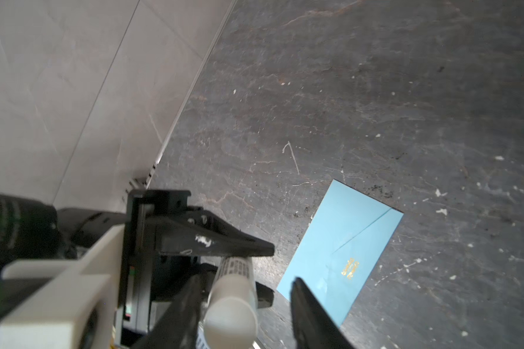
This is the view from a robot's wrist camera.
To get the light blue envelope @ x=353, y=225 over to the white glue stick @ x=230, y=321, would it have to move closer to the camera or farther from the camera?
Answer:
closer
Going by the image alone, is the white glue stick @ x=230, y=321 on the right or the left of the light blue envelope @ x=353, y=225?
Answer:
left
